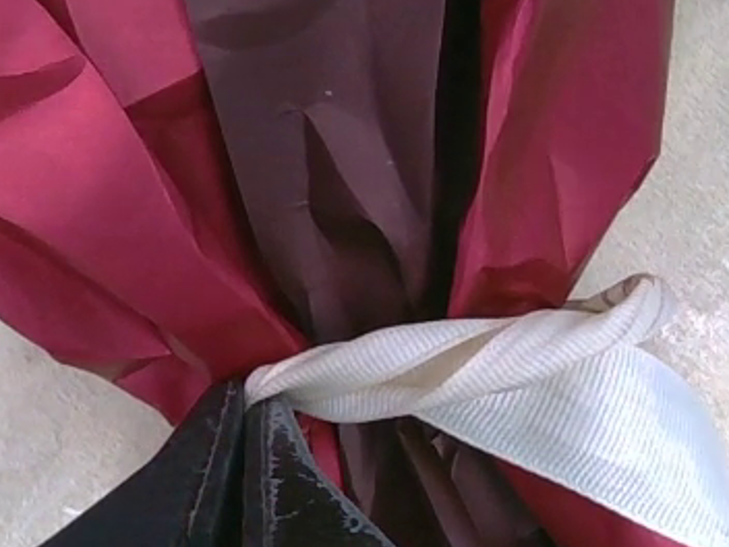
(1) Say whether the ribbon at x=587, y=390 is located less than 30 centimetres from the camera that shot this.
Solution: yes
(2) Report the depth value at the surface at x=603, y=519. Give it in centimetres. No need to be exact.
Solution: 14 centimetres
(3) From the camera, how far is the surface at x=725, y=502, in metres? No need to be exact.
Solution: 0.15 metres
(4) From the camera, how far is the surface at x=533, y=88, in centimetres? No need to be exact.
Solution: 13 centimetres
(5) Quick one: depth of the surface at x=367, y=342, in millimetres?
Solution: 136 millimetres
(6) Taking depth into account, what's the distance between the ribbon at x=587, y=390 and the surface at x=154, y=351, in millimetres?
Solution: 66 millimetres
